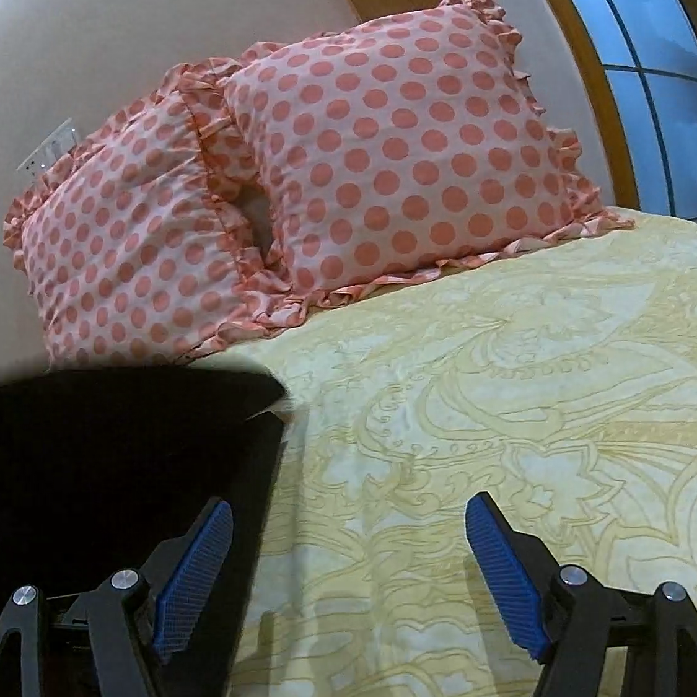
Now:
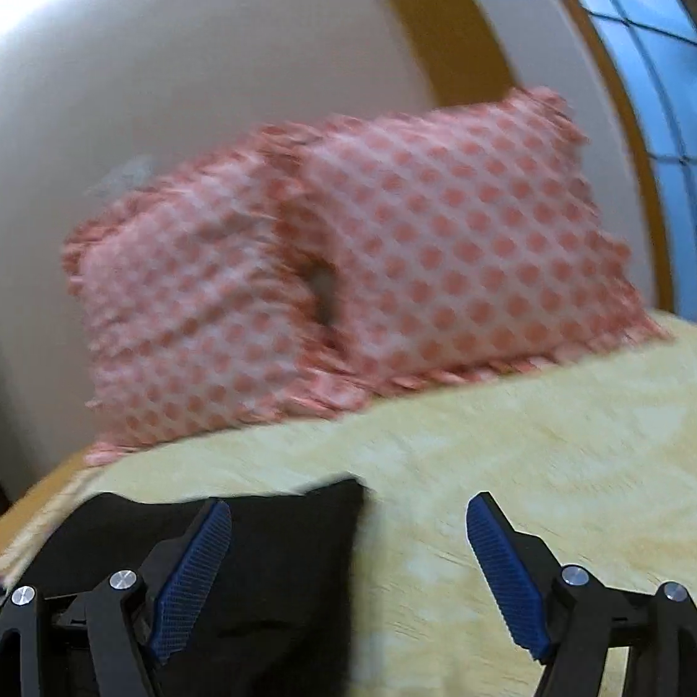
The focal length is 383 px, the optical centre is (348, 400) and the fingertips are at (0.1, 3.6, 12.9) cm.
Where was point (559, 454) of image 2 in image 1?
[509, 338]
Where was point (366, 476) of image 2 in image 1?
[299, 385]
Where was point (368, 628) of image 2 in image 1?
[291, 545]
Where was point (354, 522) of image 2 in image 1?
[284, 435]
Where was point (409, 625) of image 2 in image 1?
[334, 538]
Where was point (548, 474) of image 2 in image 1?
[497, 359]
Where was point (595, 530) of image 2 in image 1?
[554, 412]
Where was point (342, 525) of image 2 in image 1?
[274, 445]
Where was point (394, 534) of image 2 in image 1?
[321, 439]
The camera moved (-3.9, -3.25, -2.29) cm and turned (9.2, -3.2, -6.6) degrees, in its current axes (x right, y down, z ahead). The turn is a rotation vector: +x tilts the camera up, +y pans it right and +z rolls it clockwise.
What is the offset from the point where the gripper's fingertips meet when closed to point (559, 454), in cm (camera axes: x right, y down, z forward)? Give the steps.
Same point in image 1: (509, 338)
Lens distortion: too large to triangulate
Estimated depth ≈ 26.4 cm
Right of the camera ≈ 16.4 cm
Down from the camera ≈ 4.2 cm
From the fingertips = (right, down, depth) − fingertips = (16.4, 4.2, 26.4) − (0.1, 3.6, 12.9) = (16.3, 0.6, 13.5) cm
Would the fingertips close on that exact spot? no
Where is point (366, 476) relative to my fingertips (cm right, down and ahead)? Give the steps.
Same point in image 1: (299, 385)
Lens distortion: small
With the camera's turn undone = (299, 385) rotated by (-9.2, 3.2, 6.6) degrees = (319, 442)
Disparity in x = 319 − 366 = -47 px
Pixels from centre = 319 − 348 = -29 px
Depth = (focal length × move right − pixels from centre × move ahead) ÷ disparity = (383 × (-3.9) − (-29) × (-2.29)) ÷ (-47) = (-1493.7 − 66.41) ÷ (-47) = -1560.11 ÷ (-47) = 33.2 cm
Right of the camera = (x − centre x) × depth ÷ focal length = (366 − 348) × 33.2 ÷ 383 = 1.6 cm
Down from the camera = (y − centre y) × depth ÷ focal length = (476 − 400) × 33.2 ÷ 383 = 6.6 cm
From the fingertips = (right, down, depth) − fingertips = (1.6, 6.6, 33.2) − (0.1, 3.6, 12.9) = (1.5, 3.0, 20.3) cm
Would the fingertips close on that exact spot? no
